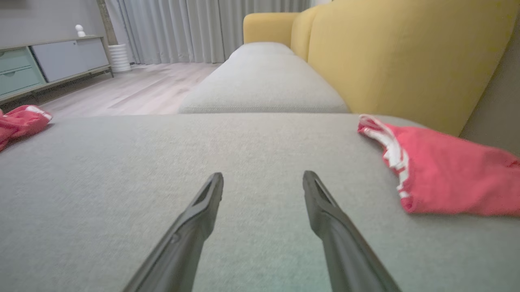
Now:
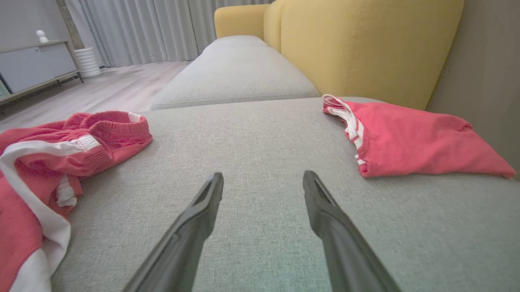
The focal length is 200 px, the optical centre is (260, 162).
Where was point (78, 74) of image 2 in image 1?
[109, 68]
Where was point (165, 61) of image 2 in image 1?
[192, 62]
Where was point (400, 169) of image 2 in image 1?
[448, 208]
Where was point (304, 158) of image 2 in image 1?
[341, 183]
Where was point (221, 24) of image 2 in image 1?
[249, 30]
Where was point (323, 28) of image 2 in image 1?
[357, 43]
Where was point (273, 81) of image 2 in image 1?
[301, 92]
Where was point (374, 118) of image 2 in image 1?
[418, 147]
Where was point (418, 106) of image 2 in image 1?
[454, 129]
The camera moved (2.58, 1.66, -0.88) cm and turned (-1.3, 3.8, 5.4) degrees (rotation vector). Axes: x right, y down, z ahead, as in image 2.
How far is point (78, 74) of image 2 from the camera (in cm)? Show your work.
Match in image 1: (109, 68)
Lens distortion: too large to triangulate
Depth ≈ 244.2 cm
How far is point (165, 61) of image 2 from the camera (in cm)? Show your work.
Match in image 1: (192, 62)
Lens distortion: small
With the camera's turn undone = (192, 62) rotated by (1.3, -3.8, -5.4) degrees = (166, 61)
Parallax in x = 166 − 165 = 1 px, too small to triangulate
Depth ≈ 337.9 cm
